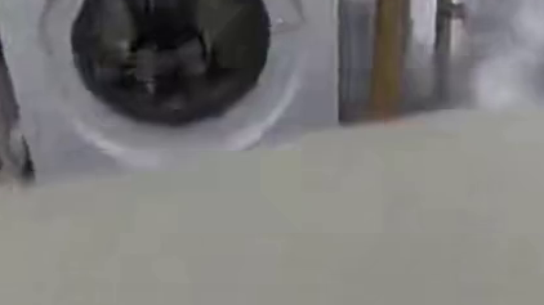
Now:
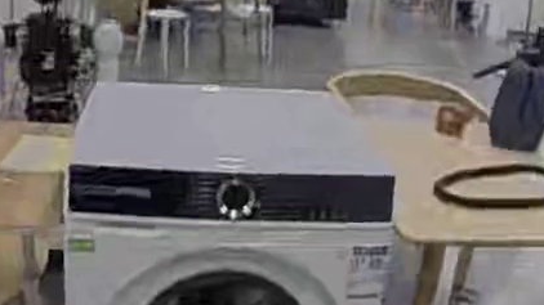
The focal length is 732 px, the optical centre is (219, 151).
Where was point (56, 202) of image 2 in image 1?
out of view
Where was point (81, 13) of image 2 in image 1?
out of view
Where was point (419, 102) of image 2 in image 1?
out of view
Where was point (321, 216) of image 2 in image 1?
out of view
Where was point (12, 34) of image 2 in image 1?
out of view
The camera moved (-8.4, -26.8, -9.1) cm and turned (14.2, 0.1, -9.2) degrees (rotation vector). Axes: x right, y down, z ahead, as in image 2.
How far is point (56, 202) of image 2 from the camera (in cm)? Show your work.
In image 1: out of view, so can't triangulate
Estimated depth: about 135.9 cm
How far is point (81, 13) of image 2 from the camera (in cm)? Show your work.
In image 1: out of view, so can't triangulate
Estimated depth: about 273.7 cm
